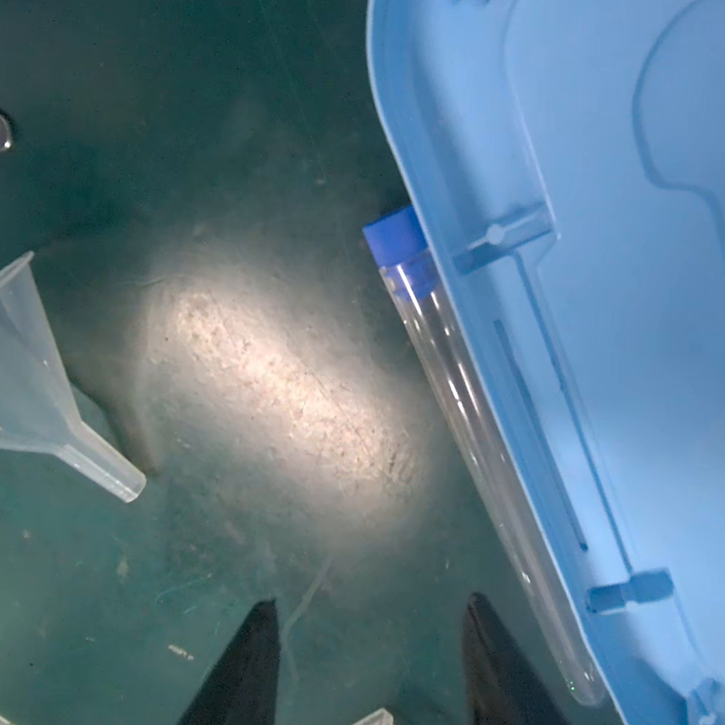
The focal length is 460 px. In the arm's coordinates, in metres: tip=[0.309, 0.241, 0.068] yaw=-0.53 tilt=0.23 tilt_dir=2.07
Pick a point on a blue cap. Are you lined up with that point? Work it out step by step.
Blue cap: at (396, 239)
Where the gripper would land: (391, 465)
Error right in the picture ~ 0.002 m
Error up in the picture ~ 0.066 m
Picture right, in the arm's axes = (cos(yaw), sin(yaw)) = (cos(-0.53), sin(-0.53)) = (0.863, -0.506)
Picture up, in the arm's axes = (-sin(yaw), cos(yaw)) = (0.506, 0.863)
Move = error right * picture right + error up * picture up = 0.002 * (0.863, -0.506) + 0.066 * (0.506, 0.863) = (0.035, 0.056) m
New position = tip + move = (0.309, 0.241) + (0.035, 0.056) = (0.344, 0.297) m
Length of the move = sqrt(0.035**2 + 0.056**2) = 0.066 m
Lined up (within 0.02 m)? 0.066 >= 0.02, so no
